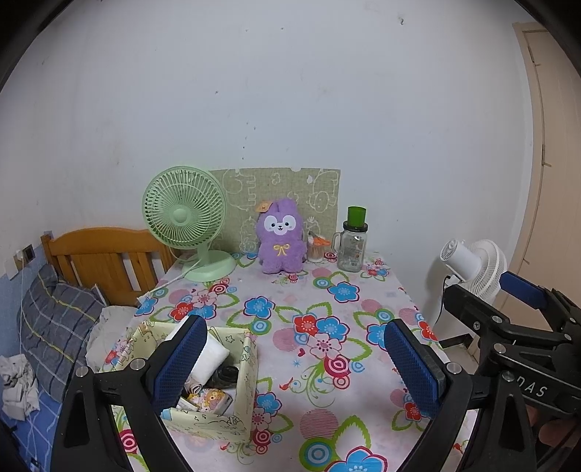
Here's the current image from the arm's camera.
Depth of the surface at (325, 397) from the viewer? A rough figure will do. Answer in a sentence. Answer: In camera coordinates, the surface at (325, 397) has a depth of 29 cm.
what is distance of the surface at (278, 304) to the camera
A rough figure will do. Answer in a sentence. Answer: The surface at (278, 304) has a depth from the camera of 52 cm.
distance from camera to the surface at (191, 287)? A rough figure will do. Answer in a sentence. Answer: The surface at (191, 287) appears at a camera distance of 57 cm.
